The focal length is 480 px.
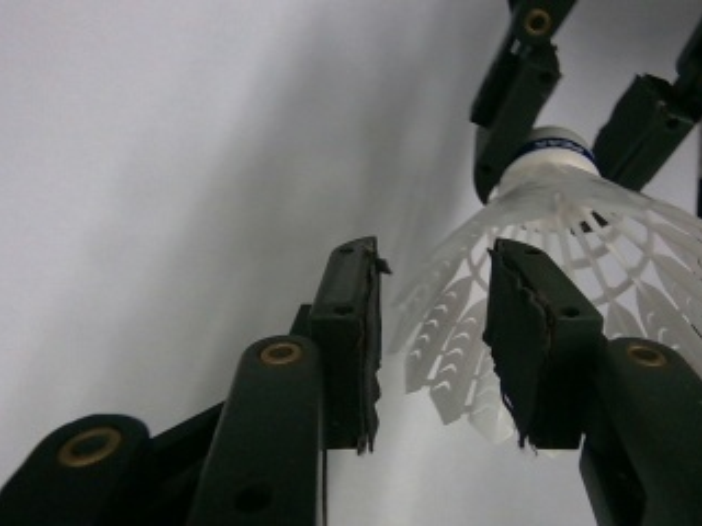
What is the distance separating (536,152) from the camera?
0.370 feet

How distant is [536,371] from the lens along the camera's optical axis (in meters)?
0.074

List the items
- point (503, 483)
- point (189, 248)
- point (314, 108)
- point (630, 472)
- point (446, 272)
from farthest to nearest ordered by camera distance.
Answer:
point (314, 108), point (189, 248), point (503, 483), point (446, 272), point (630, 472)

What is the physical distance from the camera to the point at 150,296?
199mm

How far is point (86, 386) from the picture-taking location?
188 millimetres

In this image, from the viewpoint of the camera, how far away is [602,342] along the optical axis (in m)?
0.070

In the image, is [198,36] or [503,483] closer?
[503,483]

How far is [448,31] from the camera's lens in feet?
0.826

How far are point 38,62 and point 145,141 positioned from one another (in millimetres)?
64

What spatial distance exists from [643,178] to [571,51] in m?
0.175

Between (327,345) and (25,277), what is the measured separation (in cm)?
17.5

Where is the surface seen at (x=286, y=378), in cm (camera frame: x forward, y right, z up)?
(6.7, -0.9, -1.6)

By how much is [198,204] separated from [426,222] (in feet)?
0.331

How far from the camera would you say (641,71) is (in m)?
0.256

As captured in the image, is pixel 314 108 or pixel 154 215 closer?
pixel 154 215

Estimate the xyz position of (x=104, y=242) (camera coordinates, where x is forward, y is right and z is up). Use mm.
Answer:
(205, -101, 9)

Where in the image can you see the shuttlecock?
(584, 272)

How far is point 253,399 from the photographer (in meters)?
0.063
